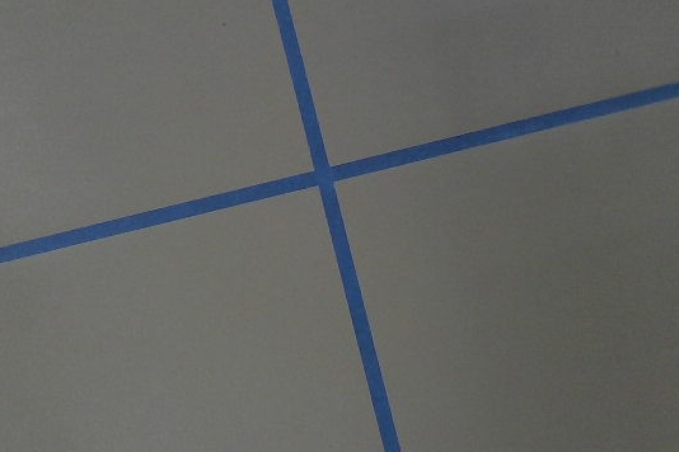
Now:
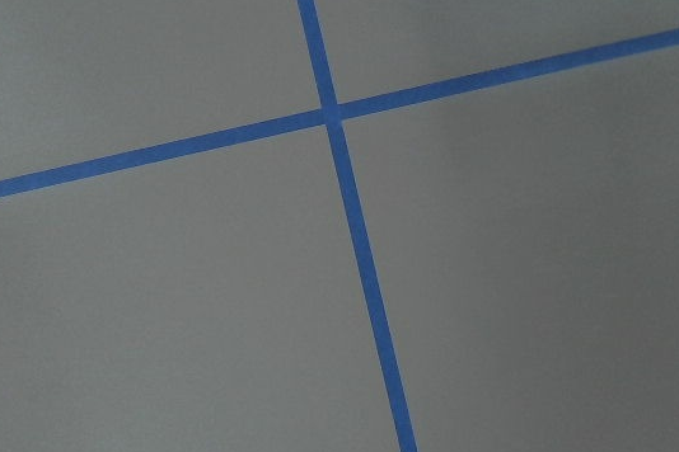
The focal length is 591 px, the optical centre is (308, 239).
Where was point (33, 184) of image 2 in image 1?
[42, 248]
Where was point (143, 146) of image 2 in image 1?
[146, 210]
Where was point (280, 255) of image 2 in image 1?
[279, 312]
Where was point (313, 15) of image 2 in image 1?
[306, 83]
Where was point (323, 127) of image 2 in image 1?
[317, 188]
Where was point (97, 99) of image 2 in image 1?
[102, 166]
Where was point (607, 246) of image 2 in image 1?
[591, 297]
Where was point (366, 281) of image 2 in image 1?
[362, 334]
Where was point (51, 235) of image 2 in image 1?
[59, 297]
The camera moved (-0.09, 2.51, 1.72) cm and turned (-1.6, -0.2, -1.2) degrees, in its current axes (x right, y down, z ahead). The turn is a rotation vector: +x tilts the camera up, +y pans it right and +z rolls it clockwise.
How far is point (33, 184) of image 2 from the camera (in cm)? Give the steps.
Same point in image 1: (42, 248)
Lens distortion: small
Without the rotation = (42, 248) rotated by (1.6, 0.2, 1.2) degrees = (44, 226)
Parallax in y = 226 - 184 = 42 px
Pixels from centre = 226 - 239 = -13 px
Depth = (focal length * move down - pixels from centre * move ahead) / parallax = (591 * 2.51 - (-13) * 1.72) / 42 = (1483.41 - (-22.36)) / 42 = 1505.77 / 42 = 35.9 cm
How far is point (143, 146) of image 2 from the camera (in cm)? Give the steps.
Same point in image 1: (146, 210)
Lens distortion: small
Without the rotation = (146, 210) rotated by (1.6, 0.2, 1.2) degrees = (149, 190)
Parallax in y = 190 - 146 = 44 px
Pixels from centre = 190 - 239 = -49 px
Depth = (focal length * move down - pixels from centre * move ahead) / parallax = (591 * 2.51 - (-49) * 1.72) / 44 = (1483.41 - (-84.28)) / 44 = 1567.69 / 44 = 35.6 cm
